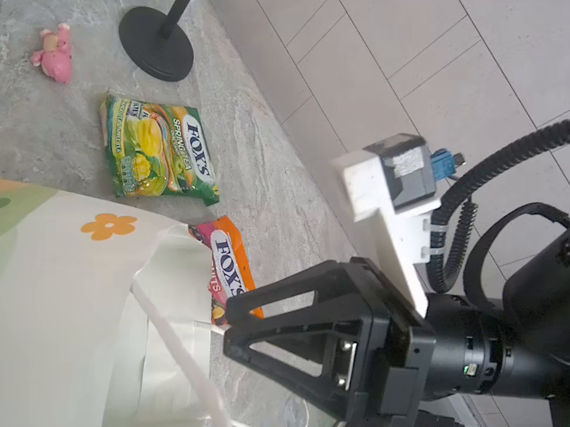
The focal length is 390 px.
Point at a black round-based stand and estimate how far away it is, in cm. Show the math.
Position in the image: (162, 54)
Opposite edges: (138, 66), (173, 23)
Span in the image = √((173 - 138)² + (66 - 23)²) = 55 px
Actual span ≈ 8.3 cm
Depth = focal length · actual span / span in the image = 390 · 8.3 / 55 = 58.9 cm
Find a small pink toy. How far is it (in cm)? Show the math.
Position in the image: (53, 57)
Opposite edges: (49, 30), (52, 79)
Span in the image = √((52 - 49)² + (79 - 30)²) = 49 px
Actual span ≈ 5.8 cm
Depth = focal length · actual span / span in the image = 390 · 5.8 / 49 = 46.2 cm
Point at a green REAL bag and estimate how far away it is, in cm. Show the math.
Position in the image: (154, 142)
Opposite edges: (104, 144), (208, 153)
Span in the image = √((208 - 104)² + (153 - 144)²) = 104 px
Actual span ≈ 14.5 cm
Depth = focal length · actual span / span in the image = 390 · 14.5 / 104 = 54.4 cm
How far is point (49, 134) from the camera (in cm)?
45.2
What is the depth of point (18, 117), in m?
0.436
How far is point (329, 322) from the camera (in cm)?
22.9
